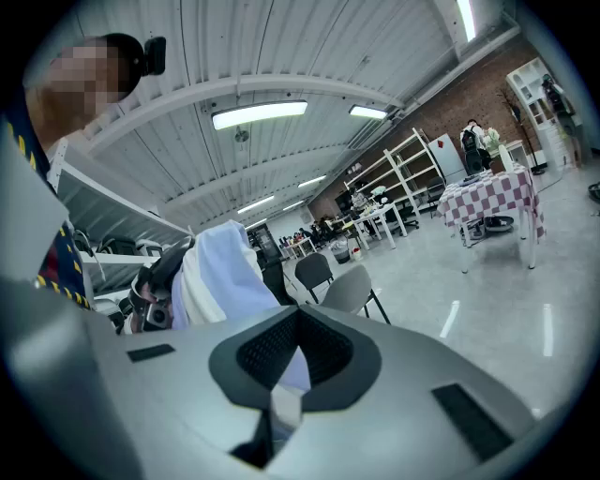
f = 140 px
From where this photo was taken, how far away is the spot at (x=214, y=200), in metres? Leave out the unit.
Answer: 3.33
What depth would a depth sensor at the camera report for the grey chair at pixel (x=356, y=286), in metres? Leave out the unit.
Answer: 0.83
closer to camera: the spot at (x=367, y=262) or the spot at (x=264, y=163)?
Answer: spot at (x=367, y=262)
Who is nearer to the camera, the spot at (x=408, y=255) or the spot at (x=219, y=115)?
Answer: spot at (x=219, y=115)
